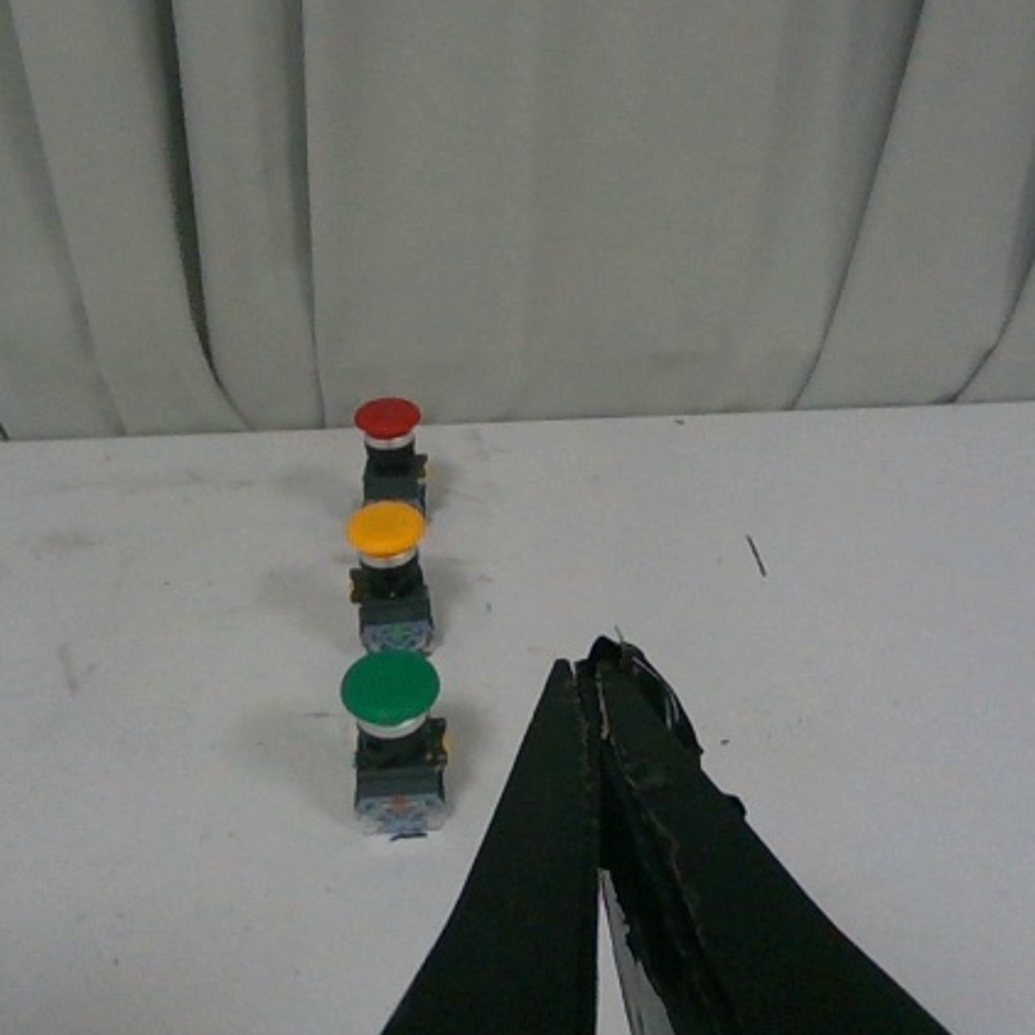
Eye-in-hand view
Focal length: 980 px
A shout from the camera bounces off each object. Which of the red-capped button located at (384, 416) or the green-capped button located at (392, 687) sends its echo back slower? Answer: The red-capped button
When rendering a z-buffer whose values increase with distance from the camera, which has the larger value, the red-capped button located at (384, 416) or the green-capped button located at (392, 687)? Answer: The red-capped button
